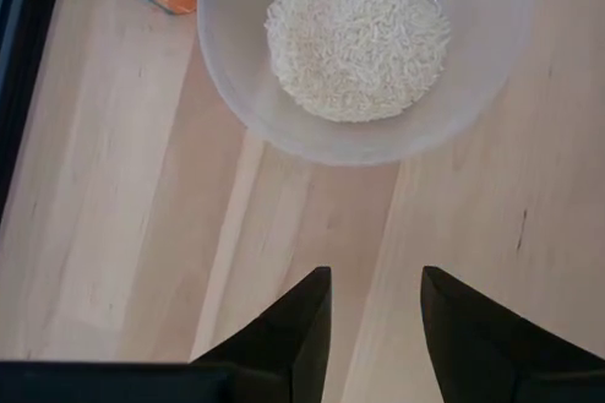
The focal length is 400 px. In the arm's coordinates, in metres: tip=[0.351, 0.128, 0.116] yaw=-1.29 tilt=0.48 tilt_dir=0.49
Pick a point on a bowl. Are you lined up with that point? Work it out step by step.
Bowl: at (488, 12)
Where the gripper would land: (380, 269)
Gap right in the picture ≈ 0.057 m
Gap up in the picture ≈ 0.129 m
Picture right, in the arm's axes = (cos(yaw), sin(yaw)) = (cos(-1.29), sin(-1.29)) = (0.277, -0.961)
Picture up, in the arm's axes = (-sin(yaw), cos(yaw)) = (0.961, 0.277)
Move = gap right · picture right + gap up · picture up = 0.057 · (0.277, -0.961) + 0.129 · (0.961, 0.277) = (0.140, -0.019) m
Target = tip + move = (0.351, 0.128) + (0.140, -0.019) = (0.491, 0.109) m
Length of the move = √(0.140² + (-0.019)²) = 0.141 m
Lined up (within 0.02 m)? 0.141 ≥ 0.02, so no
